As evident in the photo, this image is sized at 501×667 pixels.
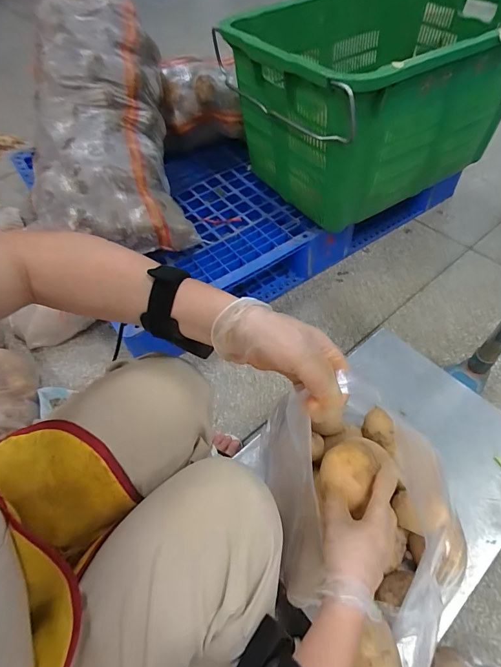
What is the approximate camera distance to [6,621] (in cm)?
22.2

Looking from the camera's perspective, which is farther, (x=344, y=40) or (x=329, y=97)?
(x=344, y=40)

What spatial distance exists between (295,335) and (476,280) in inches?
36.01

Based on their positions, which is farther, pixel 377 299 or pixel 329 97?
pixel 377 299

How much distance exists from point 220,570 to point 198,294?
226 mm

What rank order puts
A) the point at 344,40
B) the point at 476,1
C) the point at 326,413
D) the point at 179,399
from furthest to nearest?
the point at 344,40 → the point at 476,1 → the point at 179,399 → the point at 326,413

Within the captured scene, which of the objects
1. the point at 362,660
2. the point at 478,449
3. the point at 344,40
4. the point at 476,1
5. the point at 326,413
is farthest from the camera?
the point at 344,40

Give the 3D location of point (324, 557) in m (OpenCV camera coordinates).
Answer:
(0.074, 0.222, 0.347)

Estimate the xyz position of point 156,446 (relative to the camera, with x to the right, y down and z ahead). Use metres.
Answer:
(-0.089, 0.110, 0.350)

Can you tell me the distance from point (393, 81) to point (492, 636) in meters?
0.95

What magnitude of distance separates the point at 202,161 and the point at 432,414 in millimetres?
1046

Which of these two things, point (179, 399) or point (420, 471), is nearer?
point (179, 399)

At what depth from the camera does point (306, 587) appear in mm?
437

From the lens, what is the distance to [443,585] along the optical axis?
0.45m

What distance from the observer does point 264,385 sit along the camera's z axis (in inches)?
33.79

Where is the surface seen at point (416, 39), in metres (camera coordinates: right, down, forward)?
(0.488, -0.858, 1.066)

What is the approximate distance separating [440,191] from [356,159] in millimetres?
552

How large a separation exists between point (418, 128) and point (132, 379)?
81.8 centimetres

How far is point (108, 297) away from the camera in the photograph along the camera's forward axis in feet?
1.07

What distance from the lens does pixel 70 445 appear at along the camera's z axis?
334mm

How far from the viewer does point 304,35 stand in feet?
3.42

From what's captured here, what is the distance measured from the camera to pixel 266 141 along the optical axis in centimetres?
96.3

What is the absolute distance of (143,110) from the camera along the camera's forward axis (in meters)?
0.97
